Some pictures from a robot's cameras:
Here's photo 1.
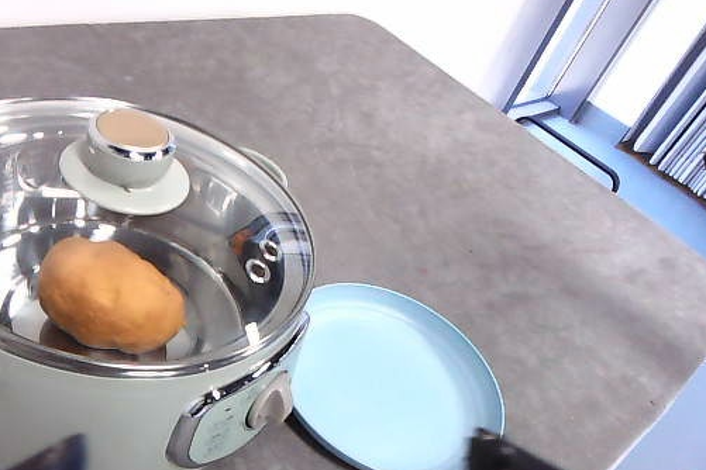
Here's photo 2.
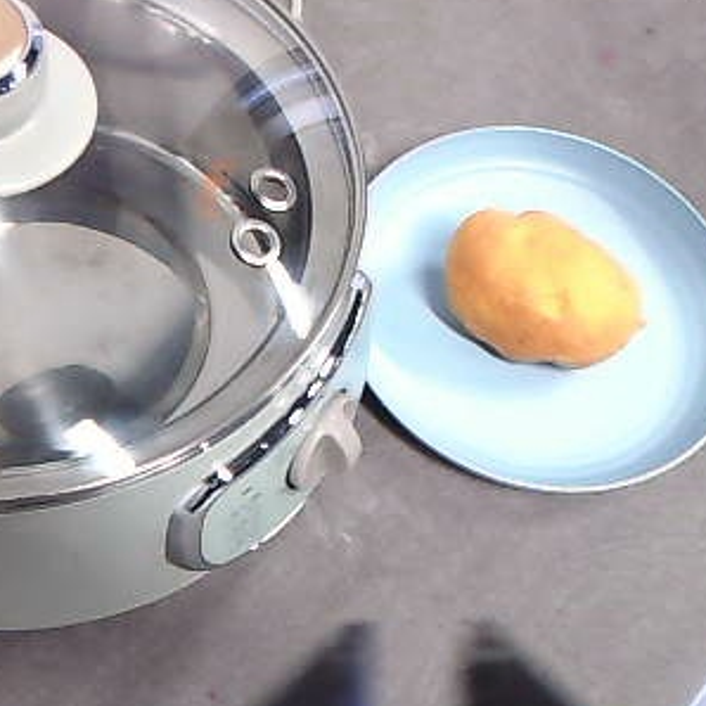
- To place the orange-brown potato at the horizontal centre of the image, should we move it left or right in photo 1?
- right
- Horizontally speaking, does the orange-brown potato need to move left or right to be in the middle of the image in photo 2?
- left
